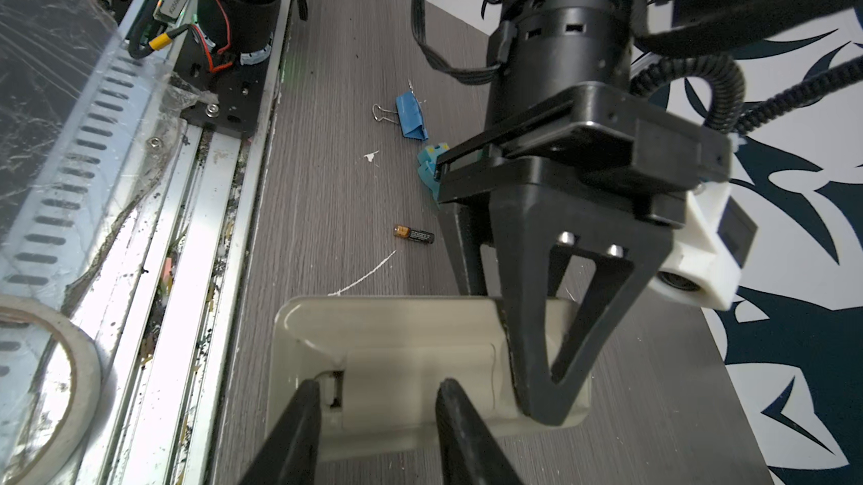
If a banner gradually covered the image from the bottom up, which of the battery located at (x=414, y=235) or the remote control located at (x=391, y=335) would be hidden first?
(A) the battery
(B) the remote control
(B)
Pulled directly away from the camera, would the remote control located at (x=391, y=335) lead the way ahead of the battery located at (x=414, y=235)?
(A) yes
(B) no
(B)
